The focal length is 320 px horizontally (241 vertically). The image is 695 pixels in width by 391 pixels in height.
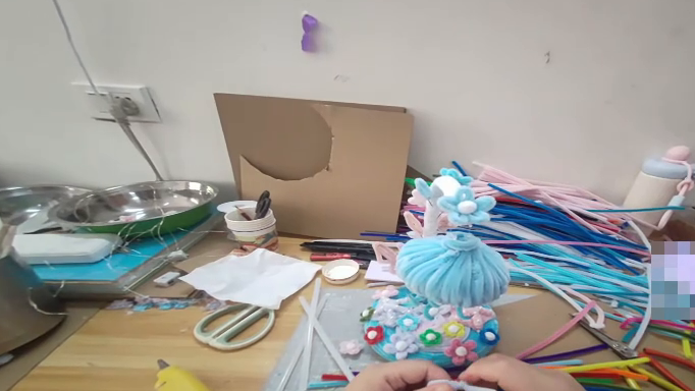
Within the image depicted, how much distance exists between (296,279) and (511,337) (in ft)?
1.036

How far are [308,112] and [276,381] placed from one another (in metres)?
0.486

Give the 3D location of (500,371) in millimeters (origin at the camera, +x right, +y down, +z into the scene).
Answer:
(103, 161, 185)

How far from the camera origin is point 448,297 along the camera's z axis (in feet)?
0.736

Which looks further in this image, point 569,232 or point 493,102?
point 493,102

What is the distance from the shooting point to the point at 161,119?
684 mm

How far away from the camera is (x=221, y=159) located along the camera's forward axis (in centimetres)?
66.7

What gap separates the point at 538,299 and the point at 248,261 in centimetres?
43.8

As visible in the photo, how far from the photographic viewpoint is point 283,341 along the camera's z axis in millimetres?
393

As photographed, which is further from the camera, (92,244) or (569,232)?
(92,244)

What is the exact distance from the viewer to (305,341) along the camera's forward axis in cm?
36.6

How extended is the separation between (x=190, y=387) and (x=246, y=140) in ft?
1.540

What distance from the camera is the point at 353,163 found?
1.876 feet

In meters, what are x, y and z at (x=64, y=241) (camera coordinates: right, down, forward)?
(-0.377, 0.091, 0.539)

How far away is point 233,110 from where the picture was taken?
0.603 meters

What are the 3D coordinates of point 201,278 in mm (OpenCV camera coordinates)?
(-195, 155, 485)

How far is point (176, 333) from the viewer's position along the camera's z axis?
1.388 feet

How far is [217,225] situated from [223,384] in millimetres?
401

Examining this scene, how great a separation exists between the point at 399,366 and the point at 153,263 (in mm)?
434

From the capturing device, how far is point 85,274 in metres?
0.487
